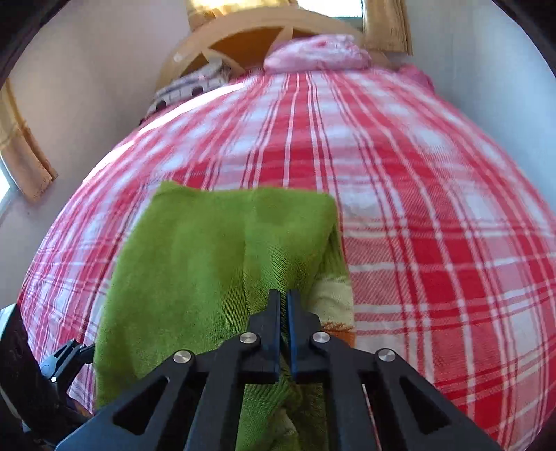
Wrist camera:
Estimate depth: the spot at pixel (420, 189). roughly 8.4 inches
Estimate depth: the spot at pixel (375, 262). roughly 6.9 inches
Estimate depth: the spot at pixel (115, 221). roughly 12.4 inches
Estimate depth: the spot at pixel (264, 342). roughly 2.9 inches
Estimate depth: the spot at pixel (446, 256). roughly 6.3 inches
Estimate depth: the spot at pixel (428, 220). roughly 7.4 inches
